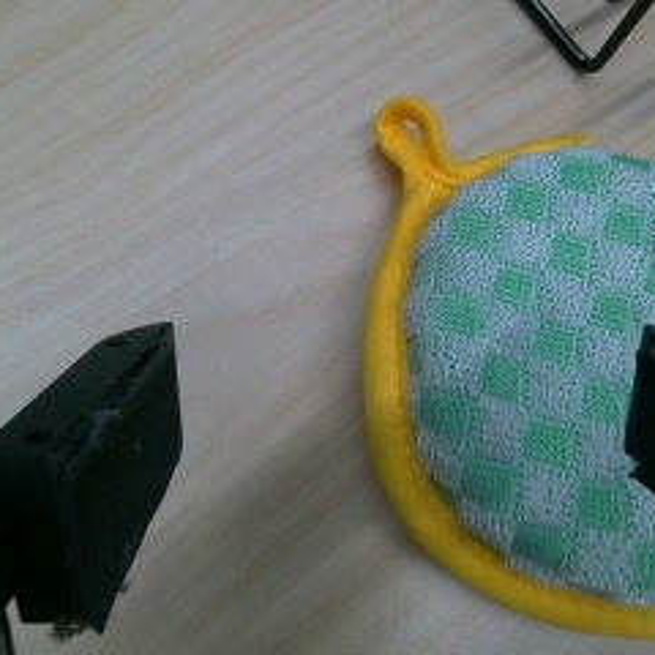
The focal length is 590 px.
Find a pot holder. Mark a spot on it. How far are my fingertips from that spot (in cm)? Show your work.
Where the fingertips would meet: at (405, 361), depth ~ 11.2 cm
Pot holder: at (563, 241), depth ~ 14.1 cm
Ahead = object depth - fingertip depth = 14.1 - 11.2 = 2.9 cm
Right of the fingertips ~ 4.0 cm
Down from the fingertips ~ -2.7 cm
Straight-line distance = sqrt(ahead**2 + right**2 + down**2) = sqrt(2.9**2 + 4.0**2 + (-2.7)**2) = 5.6 cm
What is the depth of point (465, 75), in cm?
18.2
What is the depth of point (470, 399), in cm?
12.4
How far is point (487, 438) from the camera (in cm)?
12.2
